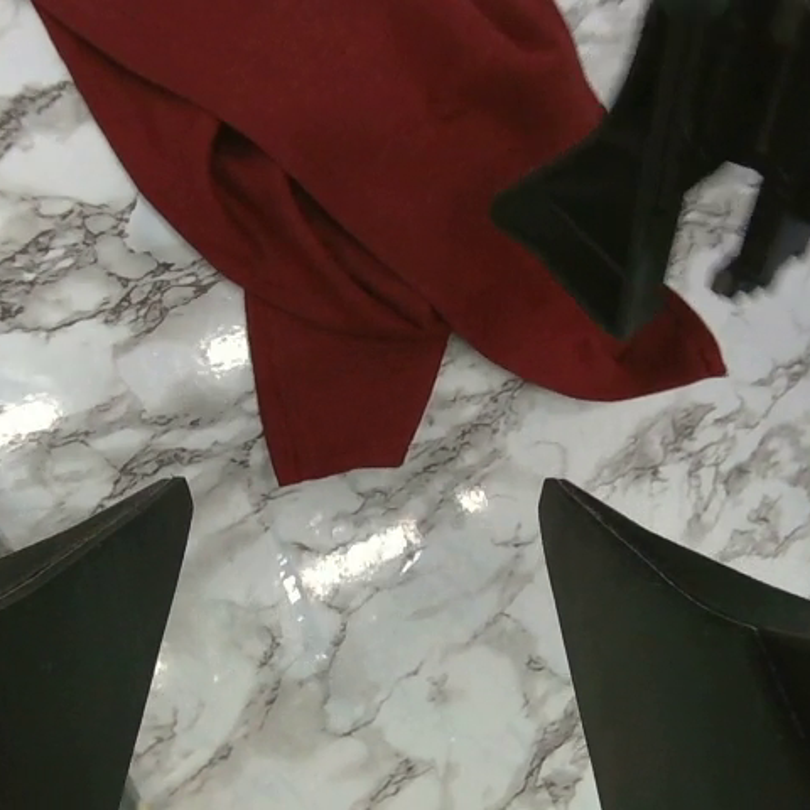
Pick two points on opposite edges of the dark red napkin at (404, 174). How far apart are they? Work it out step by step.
Real size ≈ 20.6 cm
Endpoints: (214, 264), (589, 87)
Size in the image = √((589 - 214)² + (264 - 87)²) = 415 px
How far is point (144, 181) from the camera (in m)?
0.288
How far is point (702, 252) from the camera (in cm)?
42.7
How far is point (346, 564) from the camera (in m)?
0.326
